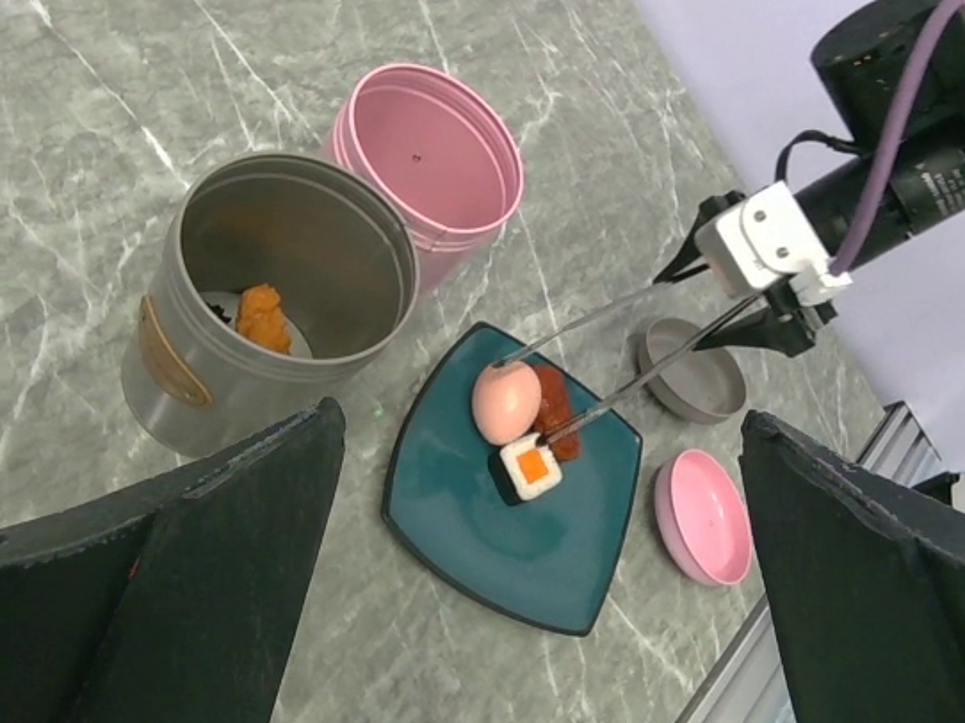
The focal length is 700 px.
<question>How far are the pincers' tips from the orange nugget seen at (262, 326)?</question>
<answer>approx 29 cm</answer>
<question>does the tool need to go right to center on the pink cup seen at (417, 132)
Return a boolean.</question>
<answer>False</answer>
